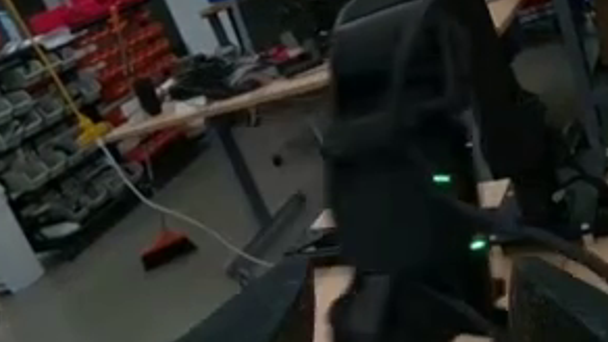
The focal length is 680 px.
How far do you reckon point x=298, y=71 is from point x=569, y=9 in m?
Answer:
approx. 1.02 m
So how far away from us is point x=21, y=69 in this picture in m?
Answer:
approx. 4.13 m
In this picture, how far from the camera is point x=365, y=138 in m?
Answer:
approx. 0.34 m
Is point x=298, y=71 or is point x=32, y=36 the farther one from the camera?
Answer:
point x=32, y=36
